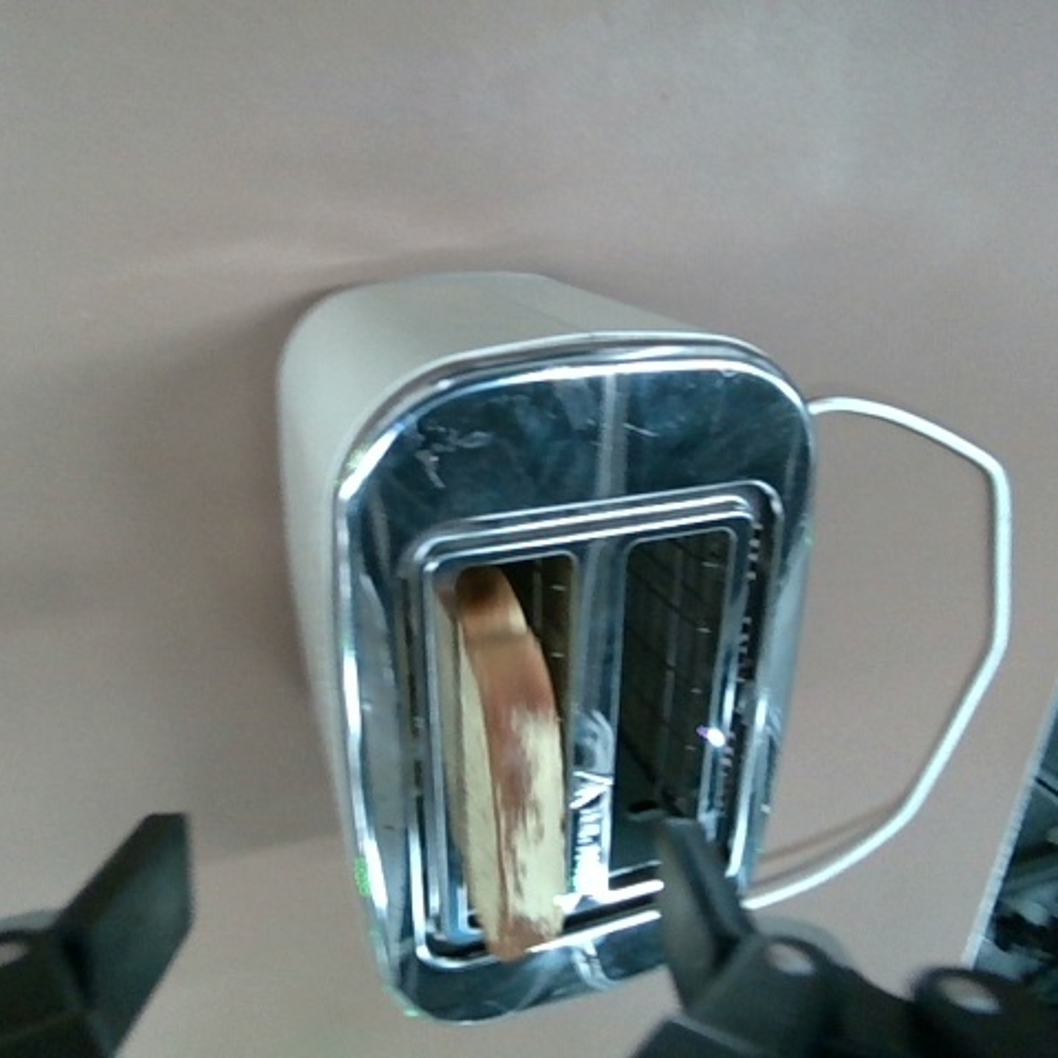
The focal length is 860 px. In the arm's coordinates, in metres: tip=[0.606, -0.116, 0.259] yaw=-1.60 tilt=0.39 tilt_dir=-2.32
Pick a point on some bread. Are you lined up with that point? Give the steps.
Bread: at (510, 750)
Where the gripper would land: (357, 645)
Error right in the image: about 0.032 m
Error up in the image: about -0.017 m
Image right, in the arm's axes = (cos(yaw), sin(yaw)) = (cos(-1.60), sin(-1.60)) = (-0.029, -1.000)
Image up, in the arm's axes = (-sin(yaw), cos(yaw)) = (1.000, -0.029)
Move = error right * image right + error up * image up = 0.032 * (-0.029, -1.000) + (-0.017) * (1.000, -0.029) = (-0.018, -0.032) m
New position = tip + move = (0.606, -0.116) + (-0.018, -0.032) = (0.588, -0.148) m
Distance to move = sqrt((-0.018)^2 + (-0.032)^2) = 0.037 m
Lined up (within 0.02 m)? 0.037 >= 0.02, so no
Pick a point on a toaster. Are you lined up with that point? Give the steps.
Toaster: at (329, 441)
Where the gripper would land: (357, 645)
Error right in the image: about -0.002 m
Error up in the image: about 0.054 m
Image right, in the arm's axes = (cos(yaw), sin(yaw)) = (cos(-1.60), sin(-1.60)) = (-0.029, -1.000)
Image up, in the arm's axes = (-sin(yaw), cos(yaw)) = (1.000, -0.029)
Move = error right * image right + error up * image up = -0.002 * (-0.029, -1.000) + 0.054 * (1.000, -0.029) = (0.054, 0.000) m
New position = tip + move = (0.606, -0.116) + (0.054, 0.000) = (0.660, -0.116) m
Distance to move = sqrt(0.054^2 + 0.000^2) = 0.054 m
Lined up (within 0.02 m)? 0.054 >= 0.02, so no
